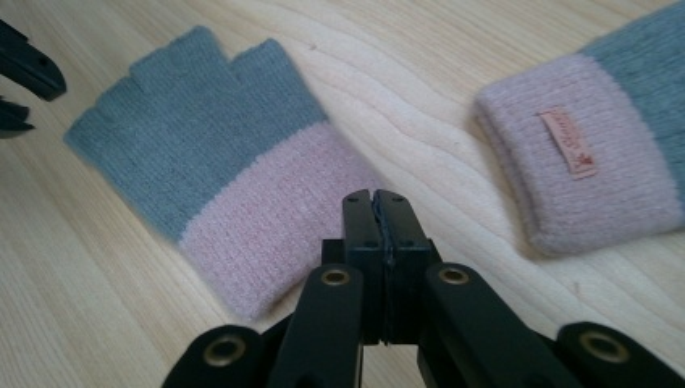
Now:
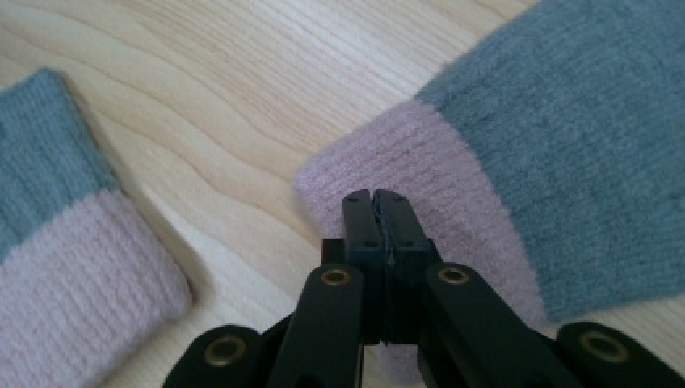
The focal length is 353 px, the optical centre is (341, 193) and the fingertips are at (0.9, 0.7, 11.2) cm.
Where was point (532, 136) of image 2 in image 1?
[671, 89]
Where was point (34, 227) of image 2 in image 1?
[273, 142]
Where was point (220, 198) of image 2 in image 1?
[408, 141]
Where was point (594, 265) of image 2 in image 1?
out of view
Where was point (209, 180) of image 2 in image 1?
[398, 127]
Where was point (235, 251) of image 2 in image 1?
[421, 180]
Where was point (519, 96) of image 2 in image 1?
[661, 61]
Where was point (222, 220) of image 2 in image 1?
[410, 157]
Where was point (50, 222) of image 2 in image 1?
[287, 139]
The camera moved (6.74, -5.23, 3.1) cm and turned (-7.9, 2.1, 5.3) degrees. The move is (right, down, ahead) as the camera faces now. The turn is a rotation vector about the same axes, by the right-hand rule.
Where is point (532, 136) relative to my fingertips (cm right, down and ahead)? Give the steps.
Same point in image 1: (671, 89)
Lens distortion: small
Without the rotation = (671, 89) rotated by (7.9, -2.1, -5.3) degrees = (652, 7)
Disparity in y = 7 − 136 = -129 px
Pixels from centre = 7 − 193 = -186 px
Depth = (focal length × move down − pixels from centre × move ahead) / disparity = (353 × (-5.23) − (-186) × 3.1) / (-129) = (-1846.19 − (-576.6)) / (-129) = -1269.59 / (-129) = 9.8 cm
Right of the camera = (x − centre x) × depth / focal length = (532 − 341) × 9.8 / 353 = 5.3 cm
Down from the camera = (y − centre y) × depth / focal length = (136 − 193) × 9.8 / 353 = -1.6 cm
Offset = (right, down, depth) − fingertips = (5.3, -1.6, 9.8) − (0.9, 0.7, 11.2) = (4.4, -2.3, -1.4) cm
If I closed now, would that point be between the fingertips? no
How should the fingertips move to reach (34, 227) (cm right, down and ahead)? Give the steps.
Same point in image 1: (273, 142)
Lens distortion: small
Without the rotation = (273, 142) rotated by (7.9, -2.1, -5.3) degrees = (250, 98)
Disparity in x = 250 − 34 = 216 px
Pixels from centre = 250 − 341 = -91 px
Depth = (focal length × move right − pixels from centre × move ahead) / disparity = (353 × 6.74 − (-91) × 3.1) / 216 = (2379.22 − (-282.1)) / 216 = 2661.32 / 216 = 12.3 cm
Right of the camera = (x − centre x) × depth / focal length = (34 − 341) × 12.3 / 353 = -10.7 cm
Down from the camera = (y − centre y) × depth / focal length = (227 − 193) × 12.3 / 353 = 1.2 cm
Offset = (right, down, depth) − fingertips = (-10.7, 1.2, 12.3) − (0.9, 0.7, 11.2) = (-11.6, 0.5, 1.1) cm
If I closed now, would that point be between the fingertips? no
